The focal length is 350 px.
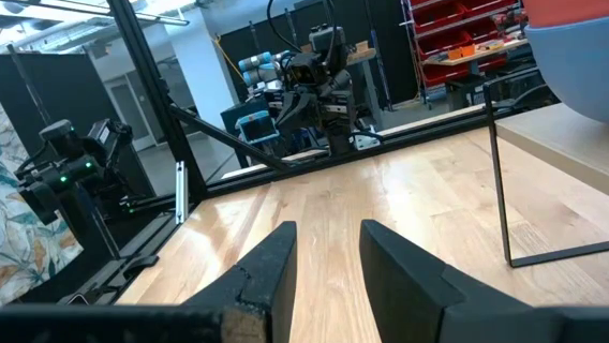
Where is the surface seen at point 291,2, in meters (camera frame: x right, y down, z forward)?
(-0.176, -2.166, 4.452)

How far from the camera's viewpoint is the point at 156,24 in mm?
4848

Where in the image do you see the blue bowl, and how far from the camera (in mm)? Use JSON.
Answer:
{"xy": [592, 54], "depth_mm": 174}

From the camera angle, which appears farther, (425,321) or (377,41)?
(377,41)

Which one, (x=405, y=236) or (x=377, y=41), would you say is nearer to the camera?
(x=405, y=236)

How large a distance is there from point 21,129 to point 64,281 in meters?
1.11

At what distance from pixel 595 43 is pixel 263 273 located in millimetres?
197

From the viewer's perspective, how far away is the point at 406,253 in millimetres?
80

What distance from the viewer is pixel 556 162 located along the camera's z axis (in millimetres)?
214

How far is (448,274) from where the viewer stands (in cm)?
6.9

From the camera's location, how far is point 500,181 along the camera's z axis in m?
0.32

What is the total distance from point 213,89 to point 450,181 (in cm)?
490.9

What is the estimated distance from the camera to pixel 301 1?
14.560 feet

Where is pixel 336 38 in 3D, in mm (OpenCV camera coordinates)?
(56, -237, 621)

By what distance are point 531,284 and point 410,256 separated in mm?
308

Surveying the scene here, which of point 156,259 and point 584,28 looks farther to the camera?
point 156,259

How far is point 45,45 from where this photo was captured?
164.64 inches

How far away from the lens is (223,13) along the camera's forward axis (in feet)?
15.85
